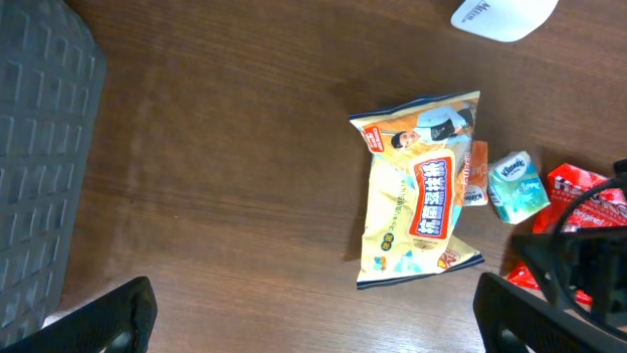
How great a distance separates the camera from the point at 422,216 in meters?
0.342

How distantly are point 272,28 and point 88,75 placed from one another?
197 mm

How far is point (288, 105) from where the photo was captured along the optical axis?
0.380m

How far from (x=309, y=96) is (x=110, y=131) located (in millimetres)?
228

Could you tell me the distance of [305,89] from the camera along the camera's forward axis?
0.381 meters

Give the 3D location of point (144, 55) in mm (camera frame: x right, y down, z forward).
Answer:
(-189, -135, 365)

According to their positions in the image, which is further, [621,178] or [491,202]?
[491,202]

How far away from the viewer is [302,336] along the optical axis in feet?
1.295

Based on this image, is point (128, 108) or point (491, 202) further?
point (491, 202)

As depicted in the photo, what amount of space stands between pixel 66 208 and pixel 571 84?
60.5 centimetres

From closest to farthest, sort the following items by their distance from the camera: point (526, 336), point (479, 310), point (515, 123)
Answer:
1. point (526, 336)
2. point (479, 310)
3. point (515, 123)

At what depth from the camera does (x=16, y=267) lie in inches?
10.56

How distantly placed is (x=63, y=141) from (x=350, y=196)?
295 mm

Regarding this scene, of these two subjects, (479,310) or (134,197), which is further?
(134,197)

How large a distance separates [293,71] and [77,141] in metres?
0.238

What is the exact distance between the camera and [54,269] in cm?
33.9

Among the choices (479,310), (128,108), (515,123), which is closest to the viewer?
(479,310)

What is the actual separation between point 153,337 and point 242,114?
28.1cm

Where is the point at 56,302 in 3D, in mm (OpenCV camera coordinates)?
(-281, 137, 357)

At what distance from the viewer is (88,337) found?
0.069 metres

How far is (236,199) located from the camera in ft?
1.248

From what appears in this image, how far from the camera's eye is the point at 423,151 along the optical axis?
1.096 ft

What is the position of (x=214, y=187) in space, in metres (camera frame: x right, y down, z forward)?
(-0.114, 0.013, 0.378)
